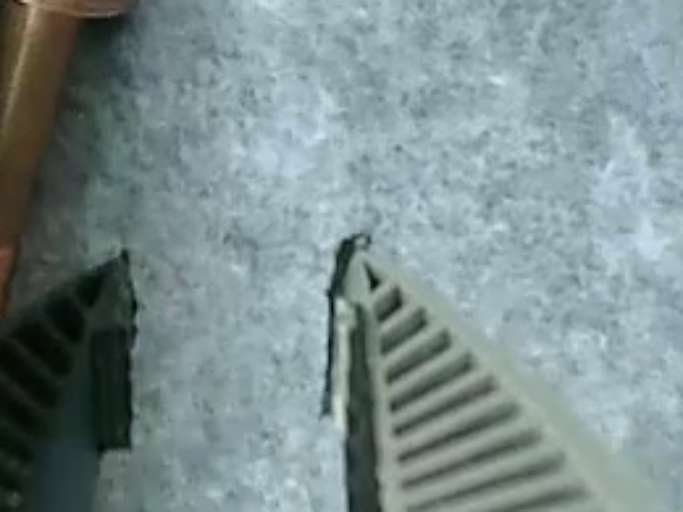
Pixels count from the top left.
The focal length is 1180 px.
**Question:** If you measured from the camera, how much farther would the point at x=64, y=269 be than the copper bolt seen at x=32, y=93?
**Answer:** Something like 0.9 inches.

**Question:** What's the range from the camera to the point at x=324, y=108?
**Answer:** About 6.1 inches.

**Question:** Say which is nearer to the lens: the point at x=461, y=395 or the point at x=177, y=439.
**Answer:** The point at x=461, y=395 is closer.

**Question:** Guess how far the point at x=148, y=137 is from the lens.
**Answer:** 6.3 inches from the camera.

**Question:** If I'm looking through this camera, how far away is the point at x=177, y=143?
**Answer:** Its depth is about 6.3 inches.

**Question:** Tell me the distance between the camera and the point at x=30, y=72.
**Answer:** That's 5.7 inches.

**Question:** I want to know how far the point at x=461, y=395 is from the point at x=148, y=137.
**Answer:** approx 2.8 inches

